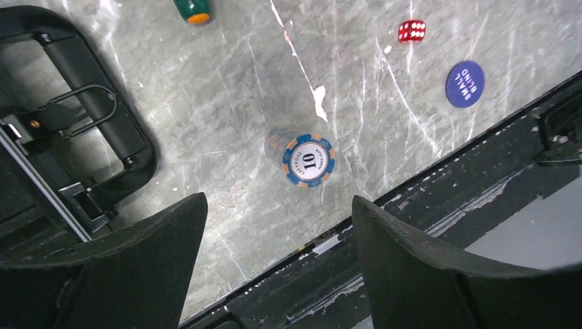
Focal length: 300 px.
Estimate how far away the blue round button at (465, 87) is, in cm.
30.7
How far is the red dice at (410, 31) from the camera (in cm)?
25.6
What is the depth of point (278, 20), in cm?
24.8
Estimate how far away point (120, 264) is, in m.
0.075
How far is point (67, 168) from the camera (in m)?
0.213
